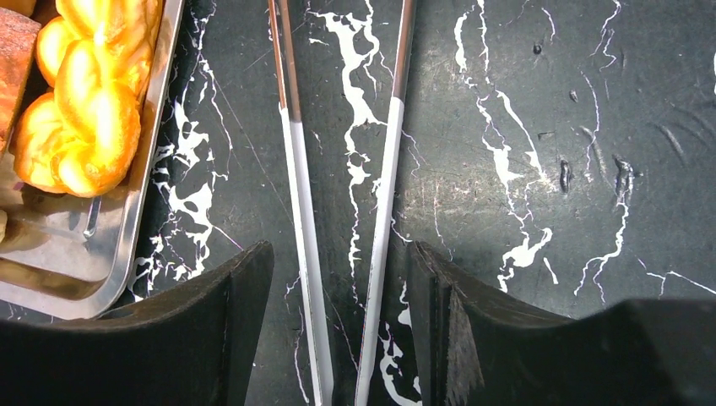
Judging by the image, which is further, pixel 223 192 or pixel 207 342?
pixel 223 192

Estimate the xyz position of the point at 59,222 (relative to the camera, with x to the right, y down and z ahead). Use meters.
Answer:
(-0.180, 0.010, 0.218)

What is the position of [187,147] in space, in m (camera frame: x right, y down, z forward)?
(-0.094, -0.032, 0.200)

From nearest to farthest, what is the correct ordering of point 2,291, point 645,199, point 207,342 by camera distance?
1. point 207,342
2. point 645,199
3. point 2,291

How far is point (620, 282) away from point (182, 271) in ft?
0.666

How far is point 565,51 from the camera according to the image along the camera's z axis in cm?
15.5

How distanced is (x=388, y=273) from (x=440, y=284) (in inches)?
2.84

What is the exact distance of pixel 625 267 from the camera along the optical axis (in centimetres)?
14.3

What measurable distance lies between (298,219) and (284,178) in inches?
0.93

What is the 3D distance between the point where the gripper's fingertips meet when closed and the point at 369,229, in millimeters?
26

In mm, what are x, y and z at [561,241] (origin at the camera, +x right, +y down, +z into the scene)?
(83, 14, 149)

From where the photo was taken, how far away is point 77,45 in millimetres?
186

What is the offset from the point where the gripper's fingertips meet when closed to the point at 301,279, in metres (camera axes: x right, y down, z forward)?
(-0.018, 0.017, 0.022)

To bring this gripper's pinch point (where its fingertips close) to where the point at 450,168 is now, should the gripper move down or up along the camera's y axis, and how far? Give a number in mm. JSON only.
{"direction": "up", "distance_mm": 34}

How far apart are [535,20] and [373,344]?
159mm

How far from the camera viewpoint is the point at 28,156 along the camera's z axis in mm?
186

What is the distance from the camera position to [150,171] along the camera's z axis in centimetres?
20.4

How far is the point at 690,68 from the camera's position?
0.469 ft

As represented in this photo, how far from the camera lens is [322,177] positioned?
178 mm

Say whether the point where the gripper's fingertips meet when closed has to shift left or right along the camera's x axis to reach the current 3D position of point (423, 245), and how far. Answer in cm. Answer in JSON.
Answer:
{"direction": "right", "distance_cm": 3.2}

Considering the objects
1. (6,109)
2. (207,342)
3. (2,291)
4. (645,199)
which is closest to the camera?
(207,342)

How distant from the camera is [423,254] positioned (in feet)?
0.408

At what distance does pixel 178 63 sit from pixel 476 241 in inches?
7.38

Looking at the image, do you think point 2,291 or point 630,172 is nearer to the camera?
point 630,172

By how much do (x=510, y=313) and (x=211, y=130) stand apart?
17.7 centimetres

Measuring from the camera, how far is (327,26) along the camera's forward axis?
18.5cm
